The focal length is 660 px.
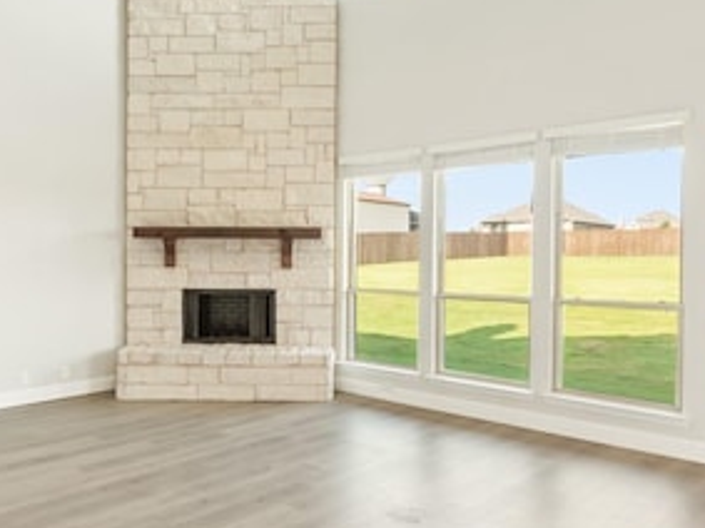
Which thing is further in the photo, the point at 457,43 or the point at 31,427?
the point at 457,43

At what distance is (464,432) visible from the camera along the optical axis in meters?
5.31

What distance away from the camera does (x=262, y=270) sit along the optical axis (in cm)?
658

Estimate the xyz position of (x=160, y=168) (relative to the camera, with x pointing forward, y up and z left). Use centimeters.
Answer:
(647, 97, 197)

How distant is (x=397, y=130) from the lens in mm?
6284

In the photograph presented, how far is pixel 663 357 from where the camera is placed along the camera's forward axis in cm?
903

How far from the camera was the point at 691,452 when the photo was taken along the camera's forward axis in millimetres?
4780

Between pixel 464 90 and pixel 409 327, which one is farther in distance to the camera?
pixel 409 327

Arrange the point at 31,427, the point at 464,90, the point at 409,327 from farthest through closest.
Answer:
the point at 409,327, the point at 464,90, the point at 31,427

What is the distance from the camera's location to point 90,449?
14.6 ft

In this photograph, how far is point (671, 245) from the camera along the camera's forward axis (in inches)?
203

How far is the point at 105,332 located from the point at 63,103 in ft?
7.51

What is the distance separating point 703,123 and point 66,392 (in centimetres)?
566

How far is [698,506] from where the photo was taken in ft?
12.9

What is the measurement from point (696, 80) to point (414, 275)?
2.79 m

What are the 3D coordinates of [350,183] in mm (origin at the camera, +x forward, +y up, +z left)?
(6752, 826, 70)

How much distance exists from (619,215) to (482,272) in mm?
1194

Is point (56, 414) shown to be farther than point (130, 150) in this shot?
No

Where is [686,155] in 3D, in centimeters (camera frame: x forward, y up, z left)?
(482, 74, -221)

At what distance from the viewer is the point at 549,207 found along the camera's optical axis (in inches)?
215

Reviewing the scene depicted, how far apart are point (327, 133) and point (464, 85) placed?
1.45 metres

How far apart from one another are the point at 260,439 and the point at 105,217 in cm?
296

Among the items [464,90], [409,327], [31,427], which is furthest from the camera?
[409,327]
